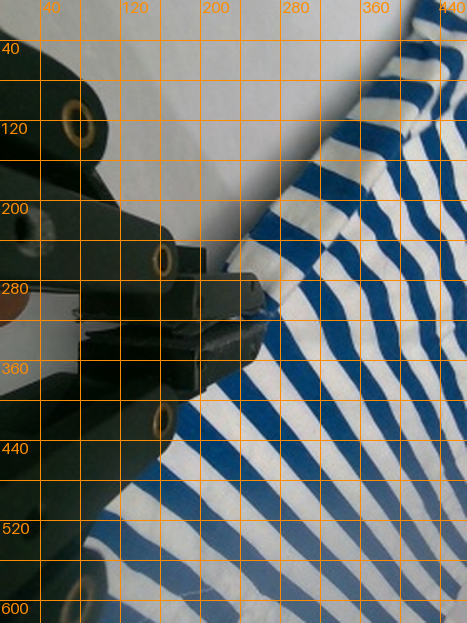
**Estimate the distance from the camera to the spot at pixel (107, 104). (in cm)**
9.6 cm

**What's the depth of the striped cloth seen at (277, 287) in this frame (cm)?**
11.1 cm

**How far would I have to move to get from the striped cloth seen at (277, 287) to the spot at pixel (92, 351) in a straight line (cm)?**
4.9 cm

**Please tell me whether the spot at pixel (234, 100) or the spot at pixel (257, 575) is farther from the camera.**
the spot at pixel (257, 575)

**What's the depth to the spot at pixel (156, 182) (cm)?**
10.7 cm

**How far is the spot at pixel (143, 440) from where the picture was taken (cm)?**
7.0 cm

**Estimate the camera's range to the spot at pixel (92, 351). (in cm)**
8.4 cm

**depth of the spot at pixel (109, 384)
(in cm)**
7.9 cm

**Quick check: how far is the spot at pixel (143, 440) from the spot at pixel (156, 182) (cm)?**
6.6 cm

